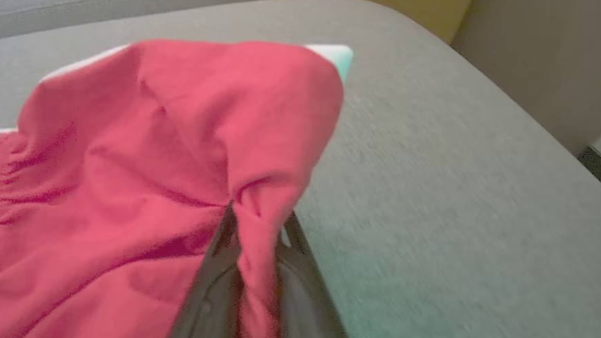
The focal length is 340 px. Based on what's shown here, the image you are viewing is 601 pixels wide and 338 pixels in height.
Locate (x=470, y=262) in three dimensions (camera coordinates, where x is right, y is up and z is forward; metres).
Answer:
(0.082, -0.046, 0.174)

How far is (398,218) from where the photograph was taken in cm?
18.3

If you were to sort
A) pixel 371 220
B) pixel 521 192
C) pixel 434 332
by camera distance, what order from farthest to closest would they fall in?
pixel 521 192 > pixel 371 220 > pixel 434 332

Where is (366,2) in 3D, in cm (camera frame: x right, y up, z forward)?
(7.1, 18.3, 38.6)

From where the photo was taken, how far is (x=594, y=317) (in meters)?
0.167

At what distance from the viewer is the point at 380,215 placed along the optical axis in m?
0.182

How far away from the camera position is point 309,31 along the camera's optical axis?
30.3 cm

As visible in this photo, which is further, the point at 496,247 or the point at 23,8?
the point at 23,8

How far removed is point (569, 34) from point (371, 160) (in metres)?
0.428

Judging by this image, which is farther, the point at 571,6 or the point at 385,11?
the point at 571,6

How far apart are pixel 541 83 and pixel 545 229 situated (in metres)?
0.404

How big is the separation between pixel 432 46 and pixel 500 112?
0.094 meters

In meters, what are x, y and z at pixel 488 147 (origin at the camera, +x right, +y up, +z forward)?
(0.120, 0.014, 0.233)

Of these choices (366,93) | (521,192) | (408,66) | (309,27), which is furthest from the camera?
(309,27)

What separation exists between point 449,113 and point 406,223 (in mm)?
107

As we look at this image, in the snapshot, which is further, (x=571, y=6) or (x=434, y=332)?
(x=571, y=6)

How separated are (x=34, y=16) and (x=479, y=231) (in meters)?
0.506

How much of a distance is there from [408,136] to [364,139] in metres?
0.030

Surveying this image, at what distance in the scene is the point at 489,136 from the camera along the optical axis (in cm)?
24.1

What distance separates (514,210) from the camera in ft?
0.657

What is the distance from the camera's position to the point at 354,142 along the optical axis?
0.700 feet

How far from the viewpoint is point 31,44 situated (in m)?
0.253

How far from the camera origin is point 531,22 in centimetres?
49.5
